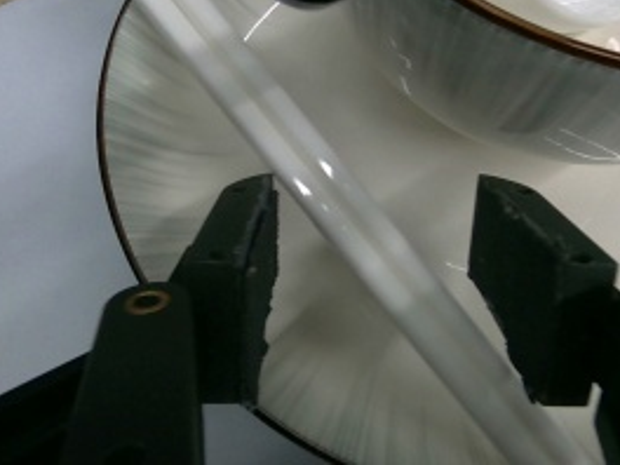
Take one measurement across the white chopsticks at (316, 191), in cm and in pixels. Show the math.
Real size ≈ 1.1 cm
Opposite edges: (299, 206), (343, 170)
Size in the image = sqrt((343 - 299)^2 + (206 - 170)^2) = 57 px
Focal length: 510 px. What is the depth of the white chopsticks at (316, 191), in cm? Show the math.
Distance from the camera = focal length * real size / size in the image = 510 * 1.1 / 57 = 9.8 cm
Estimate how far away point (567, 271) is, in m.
0.07
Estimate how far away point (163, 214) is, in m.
0.11
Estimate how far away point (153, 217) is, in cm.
11.2
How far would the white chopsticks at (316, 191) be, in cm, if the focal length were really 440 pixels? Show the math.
Distance from the camera = focal length * real size / size in the image = 440 * 1.1 / 57 = 8.5 cm
